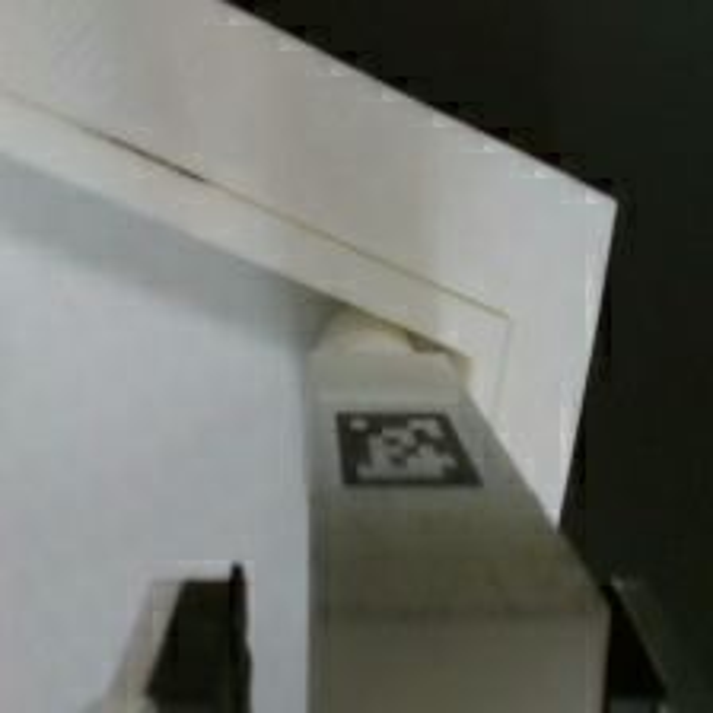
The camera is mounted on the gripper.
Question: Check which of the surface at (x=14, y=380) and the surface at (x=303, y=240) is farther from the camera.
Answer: The surface at (x=14, y=380) is more distant.

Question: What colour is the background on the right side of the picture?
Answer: The background on the right is very dark, almost black.

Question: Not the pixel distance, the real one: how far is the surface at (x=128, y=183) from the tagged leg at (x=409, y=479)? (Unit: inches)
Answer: Around 2.7 inches, point to point.

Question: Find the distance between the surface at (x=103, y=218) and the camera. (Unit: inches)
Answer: I'd say 5.1 inches.

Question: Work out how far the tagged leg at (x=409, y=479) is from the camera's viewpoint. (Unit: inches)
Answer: It's 2.9 inches away.

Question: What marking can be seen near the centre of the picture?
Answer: A black and white square-patterned tag

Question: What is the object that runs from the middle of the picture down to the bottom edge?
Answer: A pale block-like post or leg

